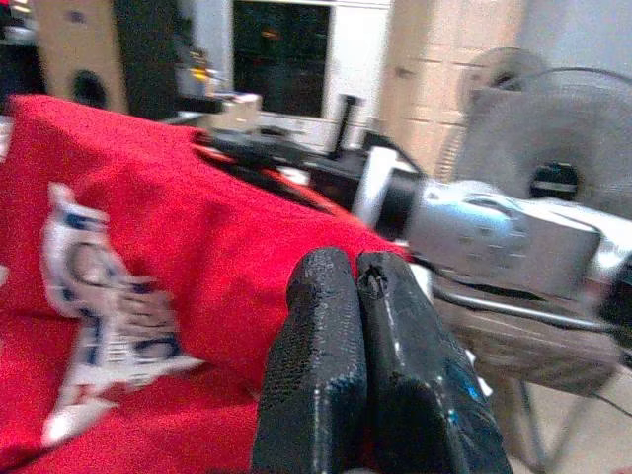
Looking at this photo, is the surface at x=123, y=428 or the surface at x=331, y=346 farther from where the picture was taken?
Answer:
the surface at x=123, y=428
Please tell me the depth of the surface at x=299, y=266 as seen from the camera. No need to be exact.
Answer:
86 millimeters
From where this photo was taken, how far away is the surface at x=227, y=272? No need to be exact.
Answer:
162 millimeters
